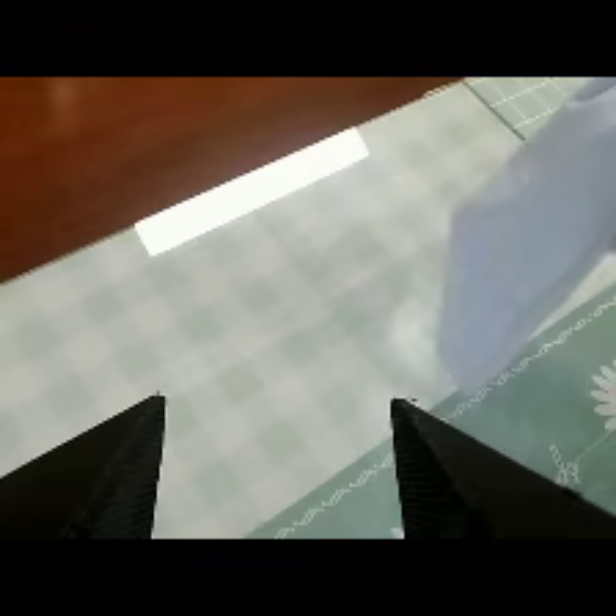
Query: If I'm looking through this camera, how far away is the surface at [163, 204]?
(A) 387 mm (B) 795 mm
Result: (B) 795 mm
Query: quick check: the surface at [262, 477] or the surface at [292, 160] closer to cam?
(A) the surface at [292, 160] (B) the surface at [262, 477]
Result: (B) the surface at [262, 477]
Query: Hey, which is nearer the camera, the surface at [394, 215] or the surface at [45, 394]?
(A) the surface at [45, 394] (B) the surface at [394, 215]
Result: (A) the surface at [45, 394]
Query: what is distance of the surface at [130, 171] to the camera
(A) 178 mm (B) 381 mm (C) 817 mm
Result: (C) 817 mm
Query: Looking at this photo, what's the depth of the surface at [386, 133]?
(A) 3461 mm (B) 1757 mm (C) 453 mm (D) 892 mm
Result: (D) 892 mm
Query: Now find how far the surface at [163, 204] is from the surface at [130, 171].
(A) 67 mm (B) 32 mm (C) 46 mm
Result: (A) 67 mm
